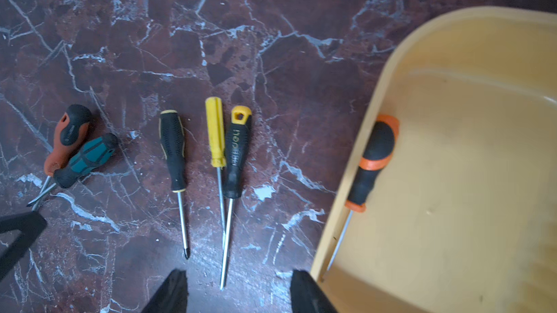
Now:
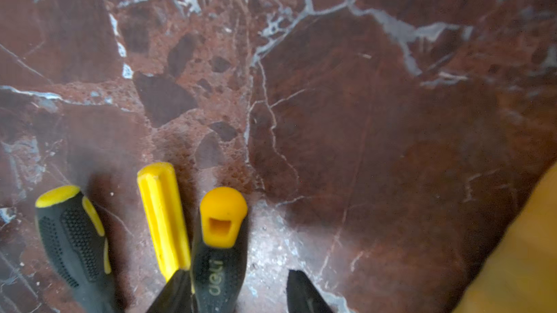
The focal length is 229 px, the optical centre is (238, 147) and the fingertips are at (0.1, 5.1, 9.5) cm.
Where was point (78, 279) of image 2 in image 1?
[172, 150]
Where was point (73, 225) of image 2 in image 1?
[175, 123]
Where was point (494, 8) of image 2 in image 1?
[350, 32]
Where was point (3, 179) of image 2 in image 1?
[137, 115]
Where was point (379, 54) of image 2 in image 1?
[308, 51]
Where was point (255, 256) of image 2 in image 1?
[255, 146]
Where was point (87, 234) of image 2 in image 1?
[179, 130]
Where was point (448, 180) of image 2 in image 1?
[342, 103]
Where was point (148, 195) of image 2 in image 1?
[209, 107]
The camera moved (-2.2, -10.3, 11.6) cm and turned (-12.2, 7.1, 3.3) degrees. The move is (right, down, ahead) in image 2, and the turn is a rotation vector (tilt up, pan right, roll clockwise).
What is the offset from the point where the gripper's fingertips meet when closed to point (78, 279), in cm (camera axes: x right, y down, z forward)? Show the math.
Same point in image 1: (172, 150)
Lens distortion: small
With the camera's turn undone = (172, 150) rotated by (12.2, -7.1, -3.3) degrees = (137, 105)
Disparity in y = 105 - 279 = -174 px
Pixels from centre = 105 - 147 = -42 px
Depth = (focal length * move down - pixels from centre * move ahead) / disparity = (229 * (-10.3) - (-42) * 11.6) / (-174) = (-2358.7 - (-487.2)) / (-174) = -1871.5 / (-174) = 10.8 cm
Right of the camera ~ -7.6 cm
Down from the camera ~ 5.8 cm
Offset = (right, down, depth) - fingertips = (-7.6, 5.8, 10.8) - (0.1, 5.1, 9.5) = (-7.7, 0.7, 1.3) cm
Between the fingers? no
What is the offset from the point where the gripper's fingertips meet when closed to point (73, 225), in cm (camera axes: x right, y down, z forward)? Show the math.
Same point in image 1: (175, 123)
Lens distortion: small
With the camera's turn undone = (175, 123) rotated by (12.2, -7.1, -3.3) degrees = (136, 74)
Disparity in y = 74 - 225 = -151 px
Pixels from centre = 74 - 147 = -73 px
Depth = (focal length * move down - pixels from centre * move ahead) / disparity = (229 * (-10.3) - (-73) * 11.6) / (-151) = (-2358.7 - (-846.8)) / (-151) = -1511.9 / (-151) = 10.0 cm
Right of the camera ~ -7.2 cm
Down from the camera ~ 3.2 cm
Offset = (right, down, depth) - fingertips = (-7.2, 3.2, 10.0) - (0.1, 5.1, 9.5) = (-7.3, -1.9, 0.5) cm
Between the fingers? no
